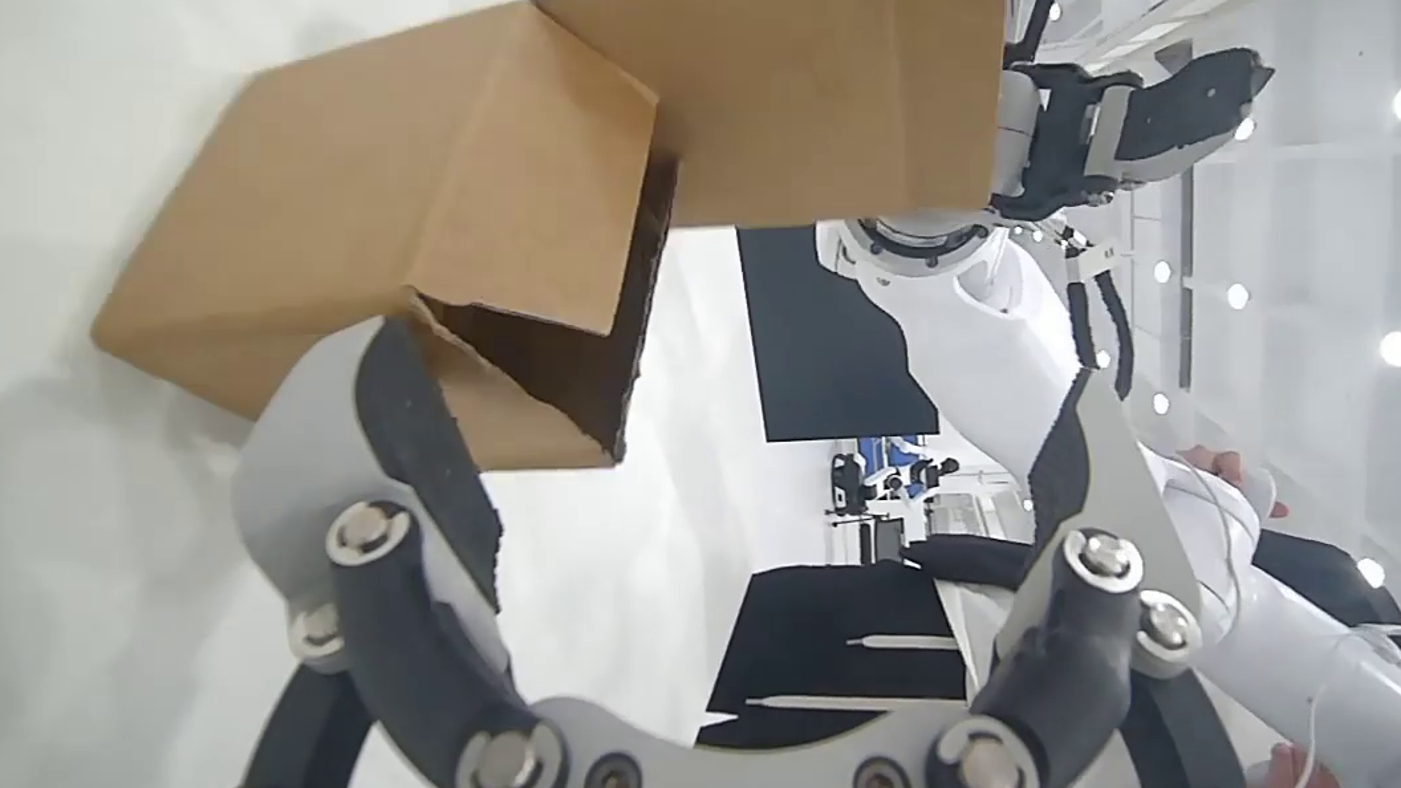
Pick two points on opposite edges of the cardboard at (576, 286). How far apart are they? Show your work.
True size ≈ 10.5 cm
Endpoints: (518, 1), (613, 462)
Apparent size = √((613 − 518)² + (462 − 1)²) = 471 px
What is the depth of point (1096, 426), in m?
0.10
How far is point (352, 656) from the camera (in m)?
0.07
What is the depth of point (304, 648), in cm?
7.6
